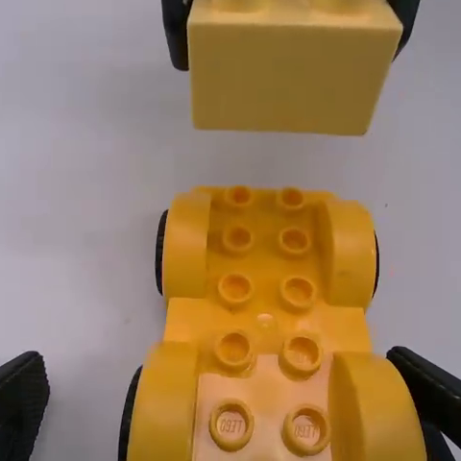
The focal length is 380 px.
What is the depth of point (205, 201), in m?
0.108
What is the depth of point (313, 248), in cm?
10.7
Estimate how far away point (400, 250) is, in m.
0.134
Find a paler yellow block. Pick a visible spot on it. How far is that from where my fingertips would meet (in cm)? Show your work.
Where the fingertips would meet: at (214, 370), depth ≈ 9.5 cm
Paler yellow block: at (278, 64), depth ≈ 6.0 cm
Forward = object depth − fingertip depth = 6.0 − 9.5 = -3.5 cm
Right of the fingertips ≈ 1.0 cm
Down from the fingertips ≈ -6.2 cm
Total distance = √(forward² + right² + down²) = √((-3.5)² + 1.0² + (-6.2)²) = 7.2 cm
